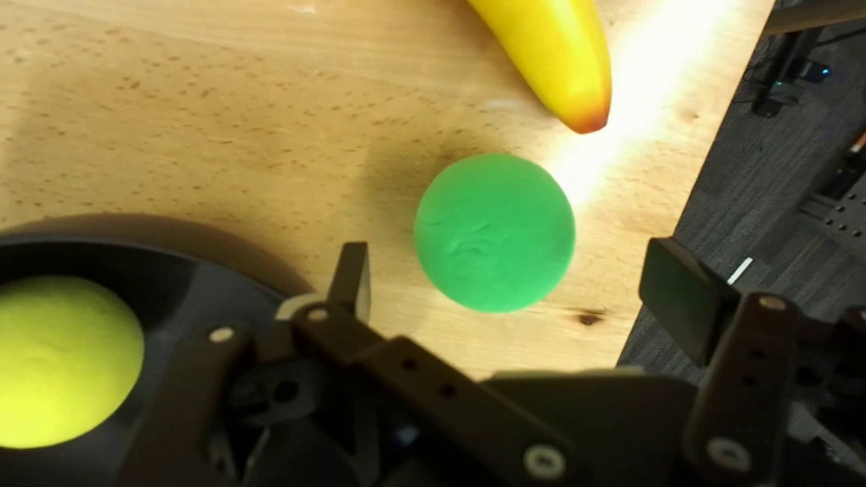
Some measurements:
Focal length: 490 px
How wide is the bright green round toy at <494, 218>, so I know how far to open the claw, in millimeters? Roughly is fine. 57 millimetres
